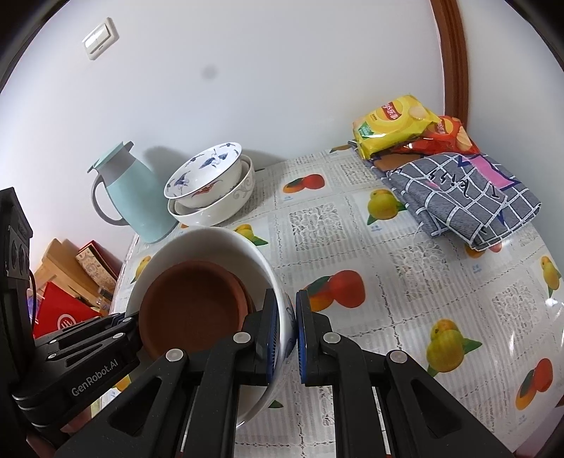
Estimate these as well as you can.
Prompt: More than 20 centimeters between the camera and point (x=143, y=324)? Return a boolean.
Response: False

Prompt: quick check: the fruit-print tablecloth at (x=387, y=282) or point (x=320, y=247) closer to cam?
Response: The fruit-print tablecloth at (x=387, y=282).

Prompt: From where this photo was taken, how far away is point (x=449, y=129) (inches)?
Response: 12 inches.

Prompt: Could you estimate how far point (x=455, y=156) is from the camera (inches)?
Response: 11 inches.

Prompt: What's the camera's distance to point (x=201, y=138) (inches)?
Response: 17 inches.

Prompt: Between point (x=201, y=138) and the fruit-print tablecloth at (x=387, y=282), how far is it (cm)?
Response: 47 centimeters.

